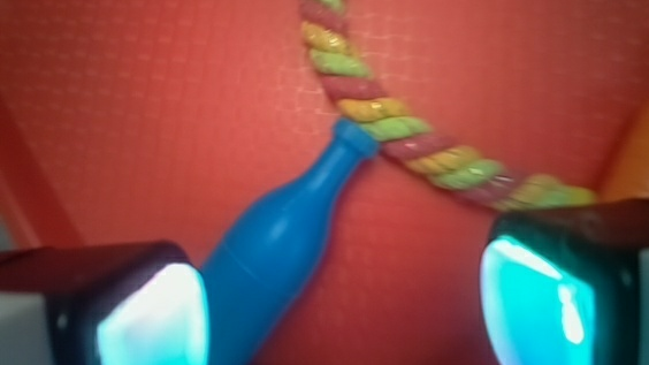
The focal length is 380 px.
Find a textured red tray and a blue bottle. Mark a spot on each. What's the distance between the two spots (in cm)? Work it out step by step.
Textured red tray: pixel (162, 99), depth ≈ 15.9 cm
Blue bottle: pixel (265, 260), depth ≈ 12.0 cm
Offset in the image plane ≈ 7.6 cm
Depth offset = 15.9 − 12.0 = 3.9 cm
Total distance = √(offset in the image plane² + depth offset²) = √(7.6² + 3.9²) = 8.5 cm
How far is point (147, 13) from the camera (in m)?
0.164
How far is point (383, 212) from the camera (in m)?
0.145
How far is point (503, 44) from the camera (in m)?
0.153
